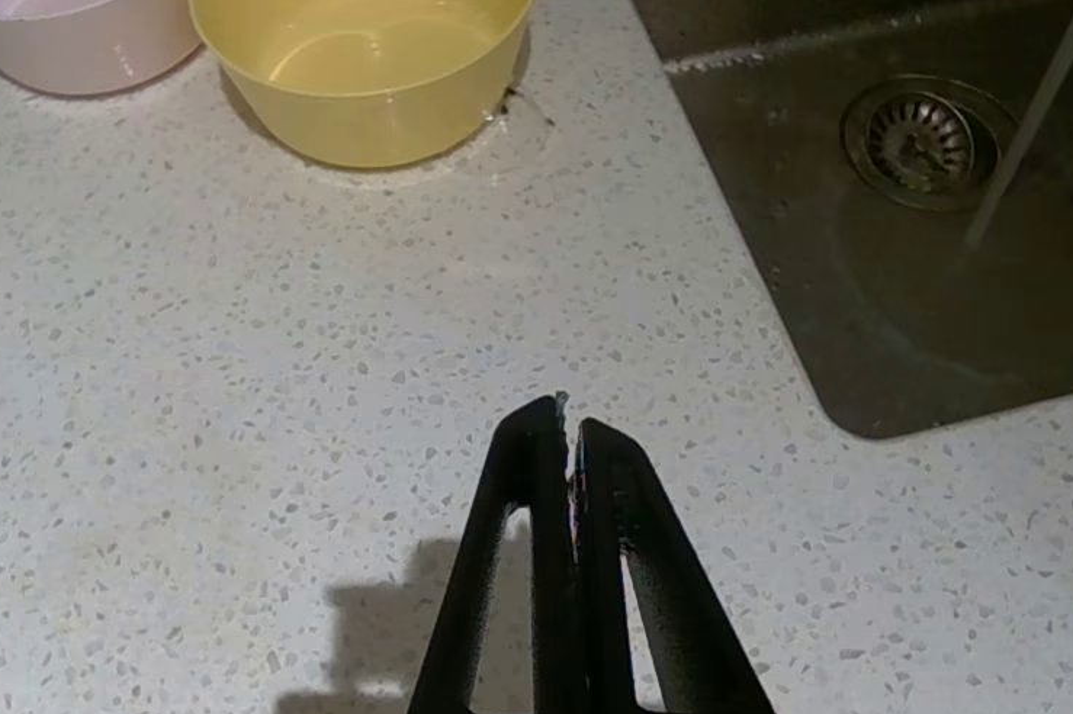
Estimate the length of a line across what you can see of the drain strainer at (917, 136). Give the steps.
True size: about 10.4 cm
Edges: (853, 105), (991, 172)
Size in the image = sqrt((991 - 853)^2 + (172 - 105)^2) = 153 px
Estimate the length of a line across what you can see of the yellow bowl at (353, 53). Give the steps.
True size: about 10.8 cm
Edges: (217, 53), (517, 53)
Size in the image = 517 - 217 = 300 px
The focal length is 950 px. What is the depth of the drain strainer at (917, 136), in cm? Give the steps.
Depth = focal length * true size / size in the image = 950 * 10.4 / 153 = 64.6 cm
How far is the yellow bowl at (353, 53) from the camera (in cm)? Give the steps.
Depth = focal length * true size / size in the image = 950 * 10.8 / 300 = 34.2 cm
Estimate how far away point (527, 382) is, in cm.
31.0
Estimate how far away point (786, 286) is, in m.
0.603
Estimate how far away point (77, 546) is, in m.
0.295
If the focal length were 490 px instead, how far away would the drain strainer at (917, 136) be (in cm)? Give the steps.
Depth = focal length * true size / size in the image = 490 * 10.4 / 153 = 33.3 cm
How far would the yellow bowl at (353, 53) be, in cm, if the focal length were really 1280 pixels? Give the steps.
Depth = focal length * true size / size in the image = 1280 * 10.8 / 300 = 46.1 cm
